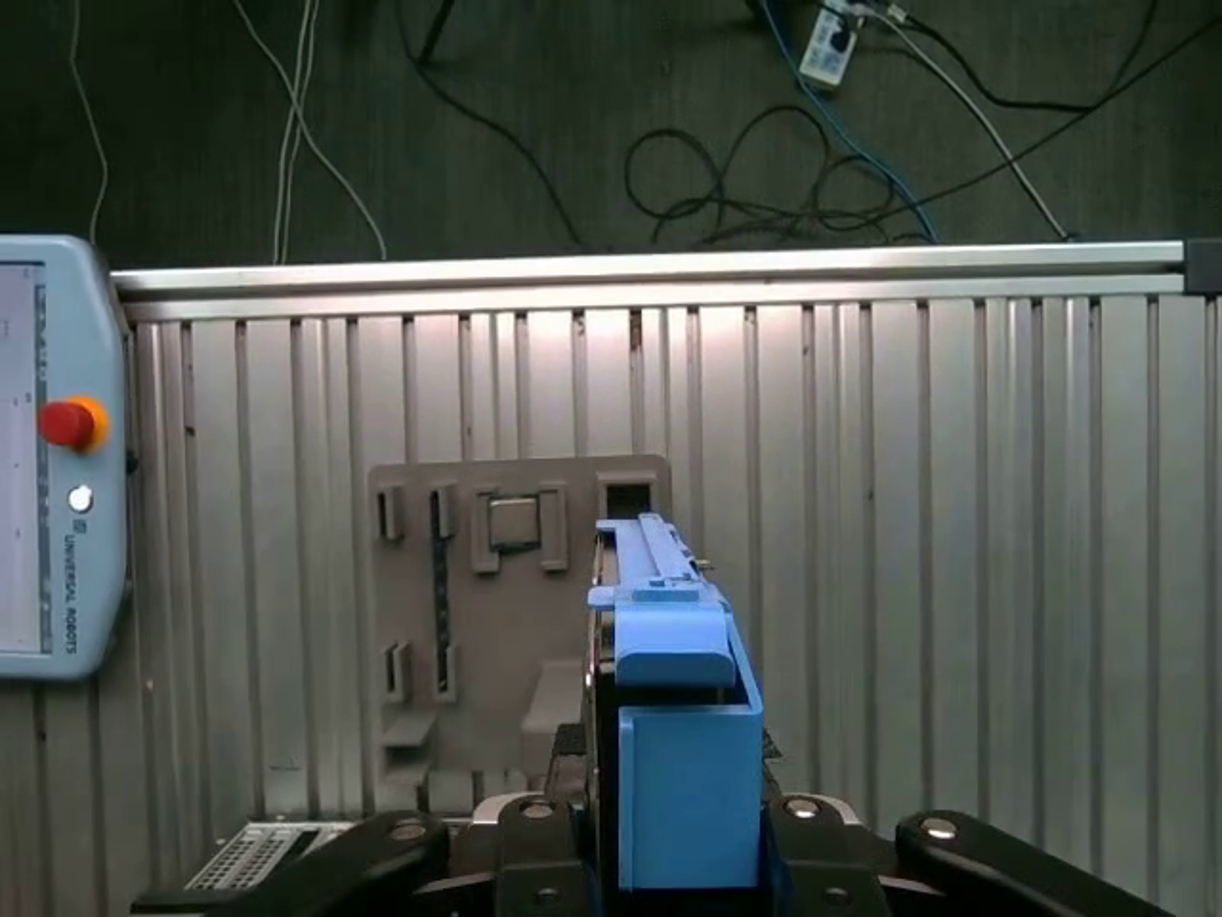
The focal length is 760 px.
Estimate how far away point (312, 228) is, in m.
1.384
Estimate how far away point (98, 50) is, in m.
1.389
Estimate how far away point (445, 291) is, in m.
0.532
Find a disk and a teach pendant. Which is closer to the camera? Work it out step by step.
Disk: at (667, 736), depth ≈ 10.6 cm
Teach pendant: at (50, 459), depth ≈ 49.9 cm
Compare the depths: 10.6 < 49.9
Closer: disk
